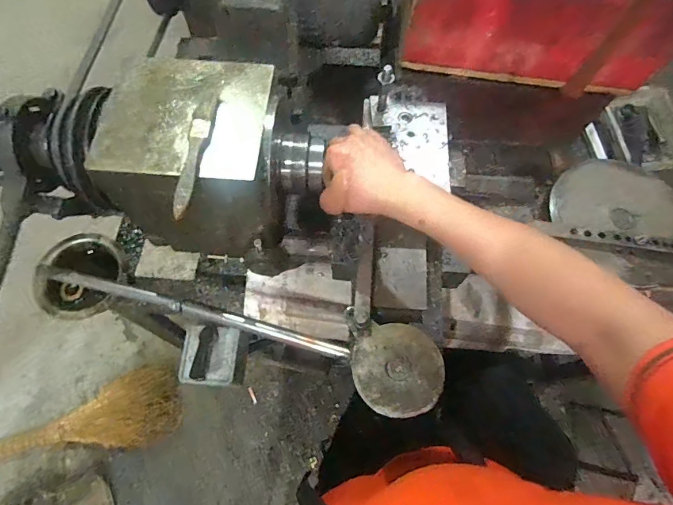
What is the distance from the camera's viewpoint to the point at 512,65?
2.008ft

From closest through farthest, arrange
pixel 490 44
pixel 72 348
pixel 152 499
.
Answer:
1. pixel 490 44
2. pixel 152 499
3. pixel 72 348

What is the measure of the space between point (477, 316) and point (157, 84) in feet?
1.763

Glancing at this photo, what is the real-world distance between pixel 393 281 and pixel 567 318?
0.693ft

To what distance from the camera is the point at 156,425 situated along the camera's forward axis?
1.222m

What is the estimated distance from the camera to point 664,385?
0.889 feet

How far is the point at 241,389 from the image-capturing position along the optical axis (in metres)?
1.300

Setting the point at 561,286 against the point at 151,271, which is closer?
the point at 561,286

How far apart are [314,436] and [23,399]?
0.916 meters

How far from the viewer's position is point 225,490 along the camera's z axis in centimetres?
120.1

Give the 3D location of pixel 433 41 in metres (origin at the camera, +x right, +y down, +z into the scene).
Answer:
(0.135, -0.294, 0.582)

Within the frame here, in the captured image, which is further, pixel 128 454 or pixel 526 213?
pixel 128 454

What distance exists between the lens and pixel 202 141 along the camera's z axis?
0.419m

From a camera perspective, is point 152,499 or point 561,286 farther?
point 152,499

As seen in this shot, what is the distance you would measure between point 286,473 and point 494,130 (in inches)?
42.61

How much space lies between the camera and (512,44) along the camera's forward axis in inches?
22.85

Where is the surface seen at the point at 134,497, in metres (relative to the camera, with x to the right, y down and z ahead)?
(-0.574, 0.699, 1.188)

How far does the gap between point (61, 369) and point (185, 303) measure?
1.137 metres

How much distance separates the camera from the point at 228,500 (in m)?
1.199

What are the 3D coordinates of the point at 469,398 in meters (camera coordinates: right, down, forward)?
(0.195, 0.213, 0.616)

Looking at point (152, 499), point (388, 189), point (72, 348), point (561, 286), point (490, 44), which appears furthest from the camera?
point (72, 348)

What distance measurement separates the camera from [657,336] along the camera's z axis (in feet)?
1.001

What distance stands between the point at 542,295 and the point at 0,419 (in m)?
1.560
